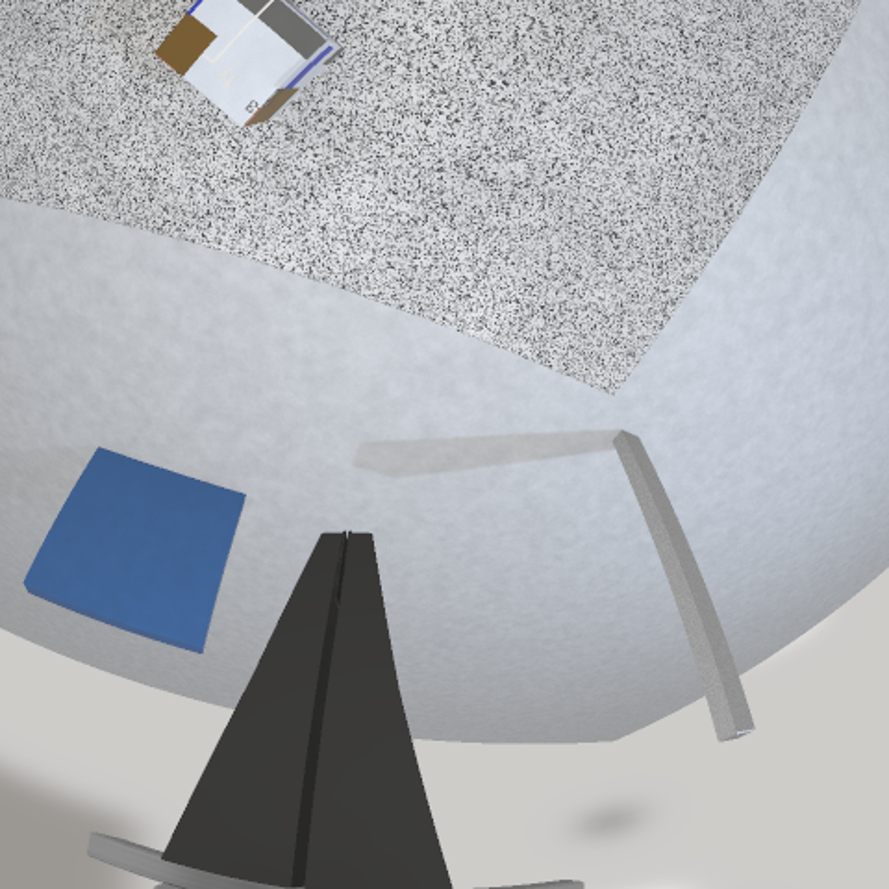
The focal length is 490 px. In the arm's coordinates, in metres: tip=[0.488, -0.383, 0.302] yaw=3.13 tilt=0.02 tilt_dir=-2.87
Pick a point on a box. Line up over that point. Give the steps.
Box: at (249, 54)
Going straight down, the gripper lands at: (391, 242)
Offset right in the image ≈ -0.067 m
Offset up in the image ≈ 0.136 m
Image right, in the arm's axes = (cos(yaw), sin(yaw)) = (cos(3.13), sin(3.13)) = (-1.000, 0.012)
Image up, in the arm's axes = (-sin(yaw), cos(yaw)) = (-0.012, -1.000)
Move = offset right × image right + offset up × image up = -0.067 × (-1.000, 0.012) + 0.136 × (-0.012, -1.000) = (0.065, -0.137) m
Target = tip + move = (0.488, -0.383) + (0.065, -0.137) = (0.553, -0.520) m
Distance to move = √(0.065² + (-0.137)²) = 0.152 m
Lined up before the move (within 0.02 m)? 0.152 ≥ 0.02, so no
